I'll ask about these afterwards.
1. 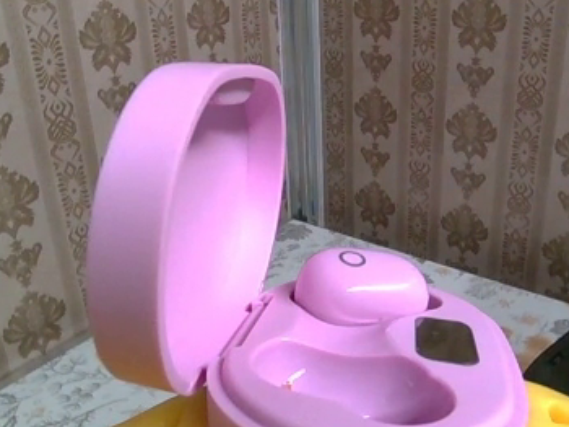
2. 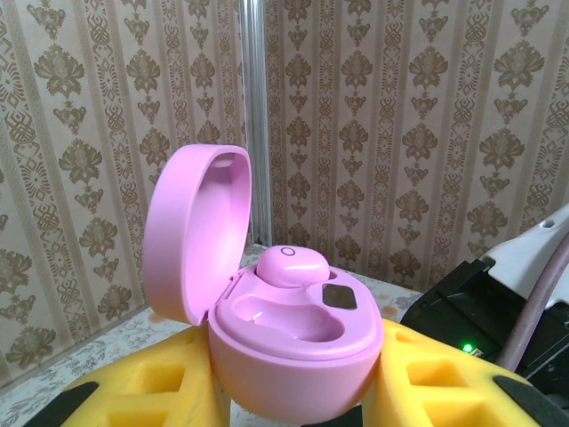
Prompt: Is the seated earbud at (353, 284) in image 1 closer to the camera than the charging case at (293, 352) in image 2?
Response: no

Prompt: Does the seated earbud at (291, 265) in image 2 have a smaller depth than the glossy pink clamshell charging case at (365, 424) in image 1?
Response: no

